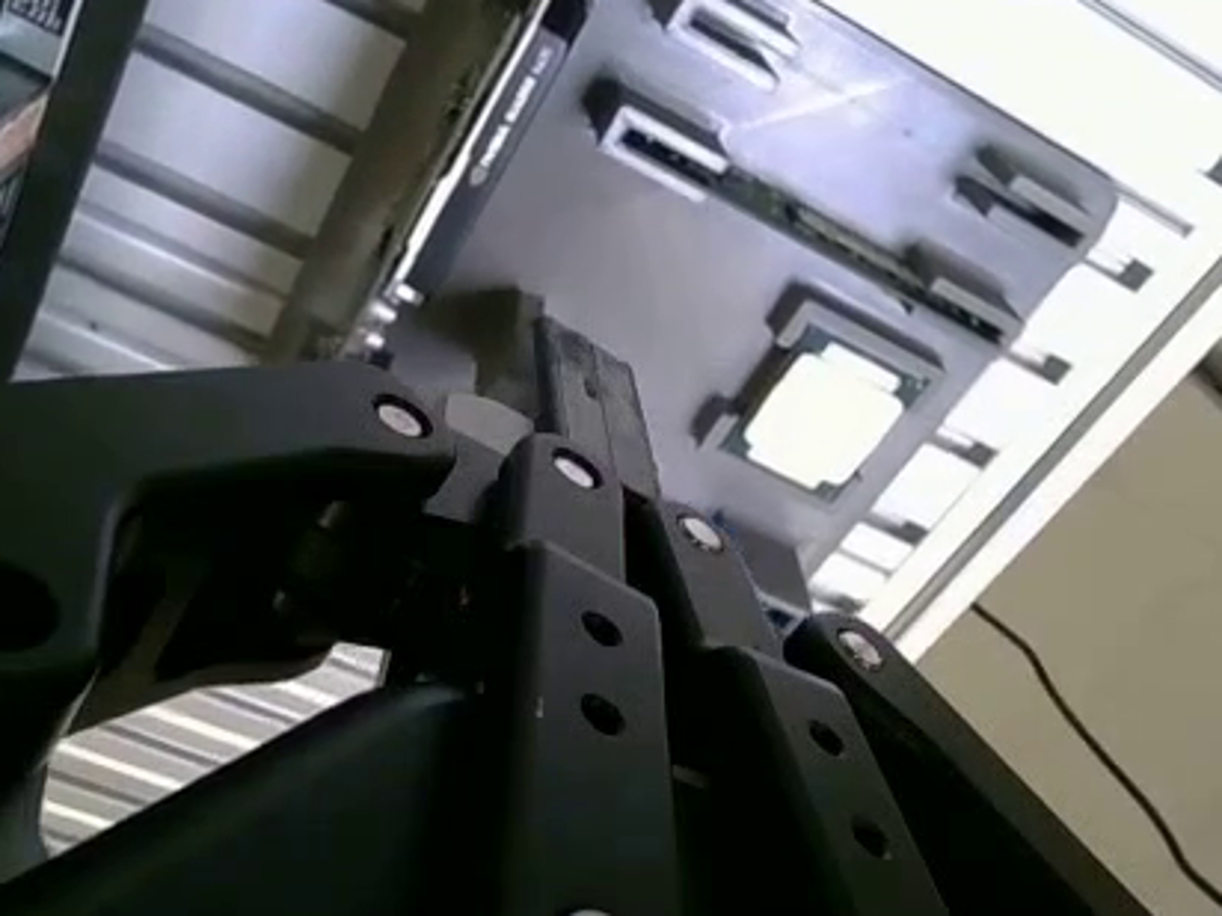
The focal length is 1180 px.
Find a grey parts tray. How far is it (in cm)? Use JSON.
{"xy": [630, 134], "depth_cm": 33.3}
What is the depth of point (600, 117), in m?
0.347
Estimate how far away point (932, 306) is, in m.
0.361
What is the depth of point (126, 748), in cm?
48.6
